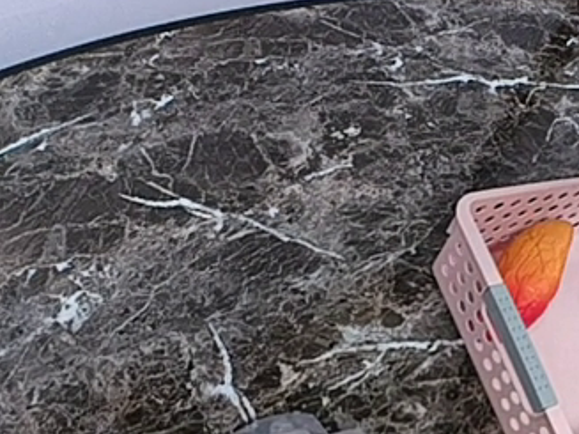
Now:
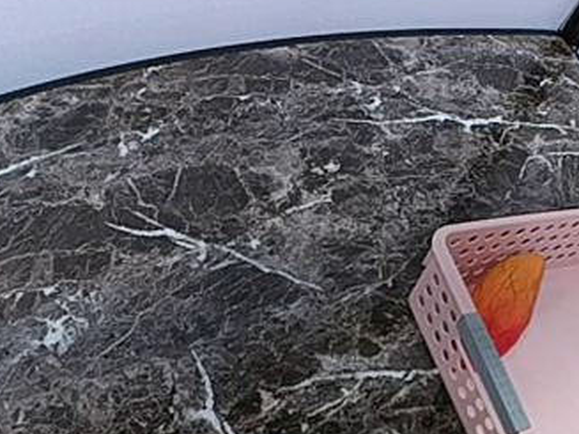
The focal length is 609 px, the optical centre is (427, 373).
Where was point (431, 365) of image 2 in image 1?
[455, 336]
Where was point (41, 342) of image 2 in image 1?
[55, 320]
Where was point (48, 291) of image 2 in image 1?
[61, 266]
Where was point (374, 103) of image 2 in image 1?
[395, 64]
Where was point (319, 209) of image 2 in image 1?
[340, 175]
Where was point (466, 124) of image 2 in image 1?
[491, 85]
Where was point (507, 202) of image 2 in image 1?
[534, 166]
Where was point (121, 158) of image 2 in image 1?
[134, 127]
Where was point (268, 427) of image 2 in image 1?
[288, 402]
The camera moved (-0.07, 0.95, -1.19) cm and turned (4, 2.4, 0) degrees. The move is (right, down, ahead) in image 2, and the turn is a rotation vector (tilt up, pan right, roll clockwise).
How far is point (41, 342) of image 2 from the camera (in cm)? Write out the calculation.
Same point in image 1: (55, 320)
Lens distortion: too large to triangulate
Depth by eye: about 34.5 cm
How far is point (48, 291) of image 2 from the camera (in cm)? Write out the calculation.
Same point in image 1: (61, 266)
Lens distortion: too large to triangulate
Depth by eye: about 35.9 cm
